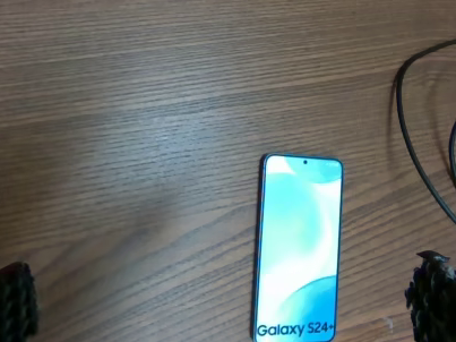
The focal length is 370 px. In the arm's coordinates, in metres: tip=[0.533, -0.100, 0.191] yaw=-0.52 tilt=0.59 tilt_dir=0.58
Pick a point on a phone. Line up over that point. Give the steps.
Phone: at (300, 185)
Spot straight below the gripper: (138, 210)
Gap right in the picture ≈ 0.132 m
Gap up in the picture ≈ 0.020 m
Picture right, in the arm's axes = (cos(yaw), sin(yaw)) = (cos(-0.52), sin(-0.52)) = (0.868, -0.497)
Picture up, in the arm's axes = (-sin(yaw), cos(yaw)) = (0.497, 0.868)
Move = gap right * picture right + gap up * picture up = 0.132 * (0.868, -0.497) + 0.020 * (0.497, 0.868) = (0.125, -0.048) m
Target = tip + move = (0.533, -0.100) + (0.125, -0.048) = (0.658, -0.148) m
Distance to move = sqrt(0.125^2 + (-0.048)^2) = 0.134 m
Lined up to begin with (within 0.02 m)? 0.134 >= 0.02, so no
